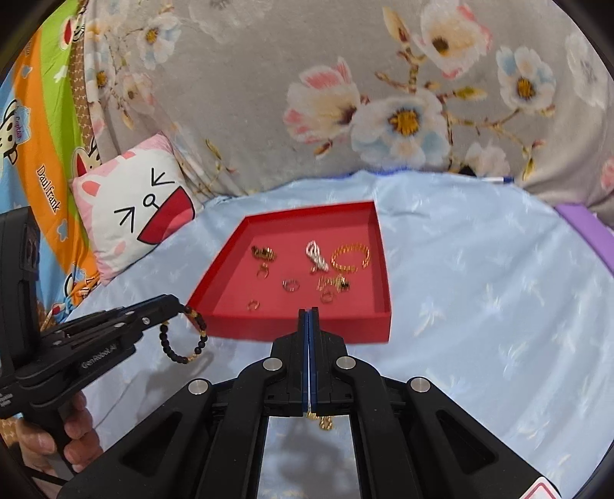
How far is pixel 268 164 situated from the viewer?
571mm

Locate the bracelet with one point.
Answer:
[184,339]

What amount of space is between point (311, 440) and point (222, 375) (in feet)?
0.409

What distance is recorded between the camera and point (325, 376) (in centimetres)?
7.5

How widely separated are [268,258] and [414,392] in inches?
13.47

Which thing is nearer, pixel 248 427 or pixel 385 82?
pixel 248 427

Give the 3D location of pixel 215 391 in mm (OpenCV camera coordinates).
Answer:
(-31, 44, 66)

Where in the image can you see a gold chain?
(324, 421)

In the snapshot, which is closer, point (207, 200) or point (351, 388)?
point (351, 388)

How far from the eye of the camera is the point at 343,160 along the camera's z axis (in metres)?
0.526

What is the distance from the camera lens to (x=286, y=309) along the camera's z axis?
302 mm

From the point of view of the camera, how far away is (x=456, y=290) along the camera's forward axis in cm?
25.9

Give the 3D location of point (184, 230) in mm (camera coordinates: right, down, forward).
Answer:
(-320, -73, 553)

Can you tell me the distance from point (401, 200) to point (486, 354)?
31.6 centimetres

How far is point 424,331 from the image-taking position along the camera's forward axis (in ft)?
0.753

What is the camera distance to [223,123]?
0.494 meters

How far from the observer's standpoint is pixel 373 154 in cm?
49.4

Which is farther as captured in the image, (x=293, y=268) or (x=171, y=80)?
(x=171, y=80)

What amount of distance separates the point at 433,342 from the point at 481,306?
3.21 inches
